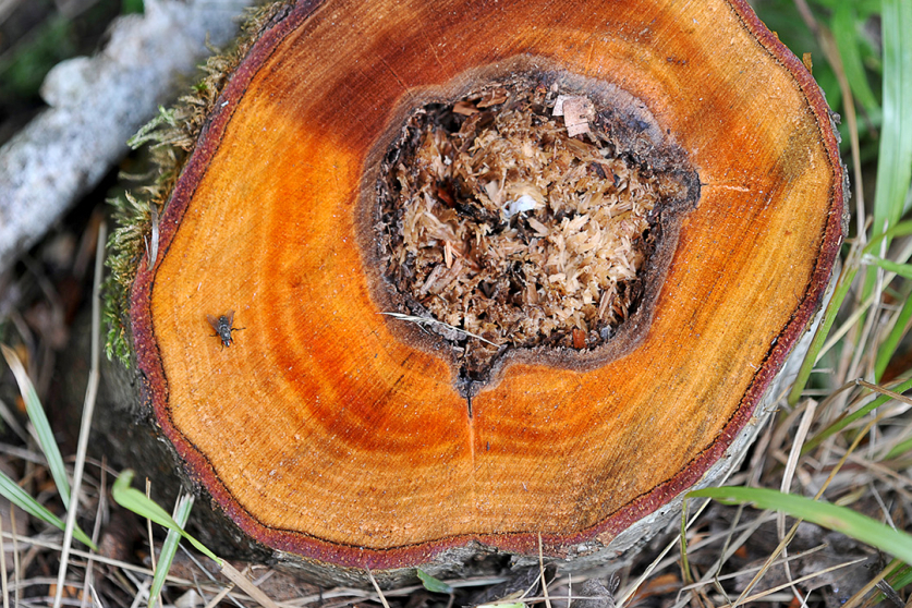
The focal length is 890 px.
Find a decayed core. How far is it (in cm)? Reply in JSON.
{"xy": [519, 222], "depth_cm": 23.7}
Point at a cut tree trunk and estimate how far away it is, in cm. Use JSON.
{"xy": [486, 243], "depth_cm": 23.6}
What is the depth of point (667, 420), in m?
0.224
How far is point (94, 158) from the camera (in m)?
0.291
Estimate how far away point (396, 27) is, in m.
0.220
